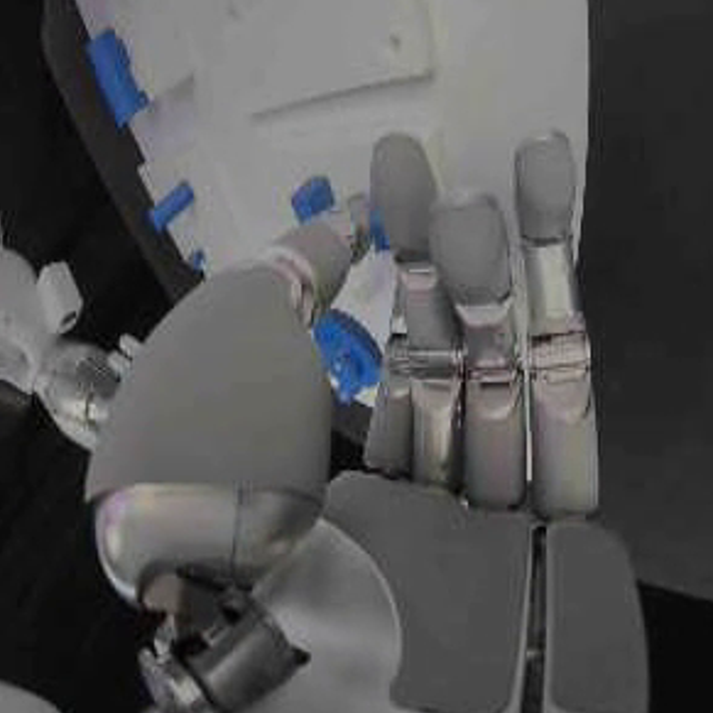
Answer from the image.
If you stretched a string from the small peg seen at [344, 361] straight to point [371, 324], how long would it be? 0.03 m
What depth would a depth sensor at the camera report for the small peg seen at [344, 361]? 0.23 m
how much further is point [192, 140] than point [611, 297] from the cam 0.09 m
How far off is point [165, 126] from whoever took this picture? 0.21 m
Please estimate how far point [192, 140] lies from point [180, 209]. 0.04 m
Tell me the distance from the viewpoint to point [334, 45]. 0.10 m
